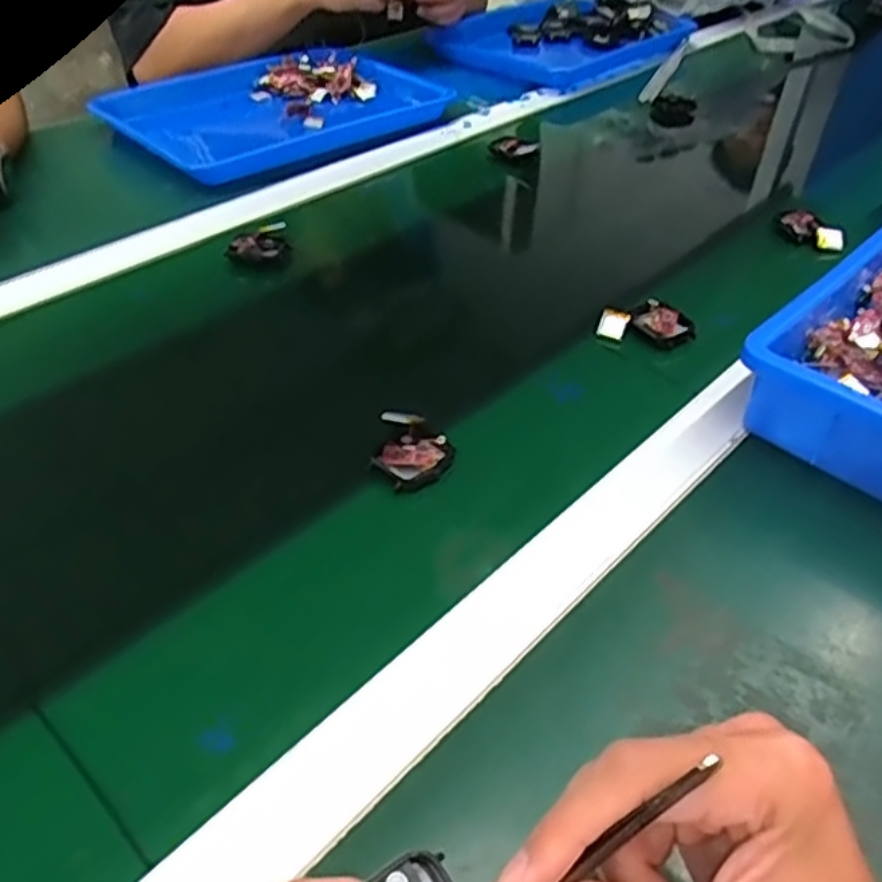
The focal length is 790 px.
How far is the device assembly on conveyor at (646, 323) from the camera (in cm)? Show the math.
Endpoints: (599, 317), (695, 329)
True size: about 7.1 cm
Apparent size = sqrt((695 - 599)^2 + (329 - 317)^2) = 97 px
Distance from the camera = focal length * true size / apparent size = 790 * 7.1 / 97 = 57.8 cm
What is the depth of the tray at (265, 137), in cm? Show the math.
Endpoints: (89, 110), (454, 91)
True size: about 39.9 cm
Apparent size = sqrt((454 - 89)^2 + (110 - 91)^2) = 365 px
Distance from the camera = focal length * true size / apparent size = 790 * 39.9 / 365 = 86.4 cm
